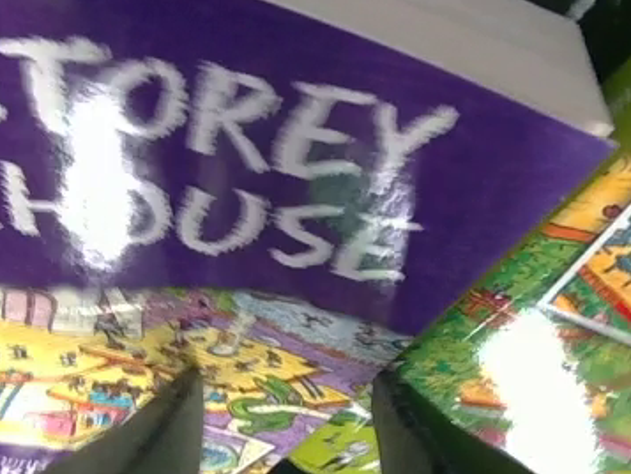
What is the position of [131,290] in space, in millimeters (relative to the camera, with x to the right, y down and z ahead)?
(-32, 9, 118)

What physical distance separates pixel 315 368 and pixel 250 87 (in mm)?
70

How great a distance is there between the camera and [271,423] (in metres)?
0.160

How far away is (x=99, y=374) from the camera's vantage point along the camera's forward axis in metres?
0.142

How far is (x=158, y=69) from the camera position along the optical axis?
0.271 feet

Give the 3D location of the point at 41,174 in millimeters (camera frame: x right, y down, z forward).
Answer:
(-38, -9, 96)

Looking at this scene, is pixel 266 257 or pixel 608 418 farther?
pixel 608 418

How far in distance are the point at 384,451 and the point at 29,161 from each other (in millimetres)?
89

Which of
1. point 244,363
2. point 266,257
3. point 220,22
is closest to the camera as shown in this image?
point 220,22

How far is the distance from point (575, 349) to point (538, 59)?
59 millimetres

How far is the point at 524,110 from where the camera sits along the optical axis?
0.086m

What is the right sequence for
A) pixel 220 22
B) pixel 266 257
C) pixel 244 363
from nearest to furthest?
pixel 220 22
pixel 266 257
pixel 244 363

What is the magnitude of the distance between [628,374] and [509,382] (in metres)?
0.022

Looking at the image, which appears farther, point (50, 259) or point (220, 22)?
point (50, 259)

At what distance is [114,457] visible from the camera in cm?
9.1

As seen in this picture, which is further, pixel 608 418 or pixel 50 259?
pixel 608 418

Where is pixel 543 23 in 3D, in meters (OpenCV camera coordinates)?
(0.031, -0.029, 0.098)

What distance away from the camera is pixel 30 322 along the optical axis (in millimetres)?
126

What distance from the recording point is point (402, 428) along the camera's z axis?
4.65 inches

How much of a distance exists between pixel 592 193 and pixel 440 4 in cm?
3.3

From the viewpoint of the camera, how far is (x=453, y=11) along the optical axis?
0.291 feet

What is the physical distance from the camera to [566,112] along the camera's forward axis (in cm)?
8.7

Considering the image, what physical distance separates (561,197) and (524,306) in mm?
26
